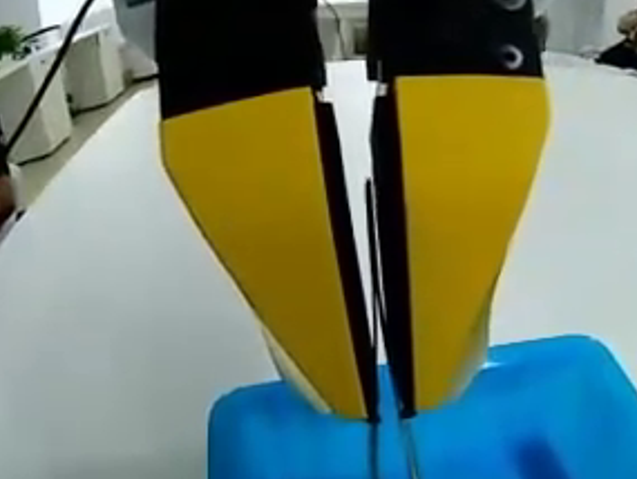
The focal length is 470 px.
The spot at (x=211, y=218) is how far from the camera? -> about 6.3 centimetres
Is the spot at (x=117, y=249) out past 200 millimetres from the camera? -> yep
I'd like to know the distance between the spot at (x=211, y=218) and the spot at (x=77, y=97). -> about 449.9 centimetres
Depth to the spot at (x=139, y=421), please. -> about 18.6 centimetres
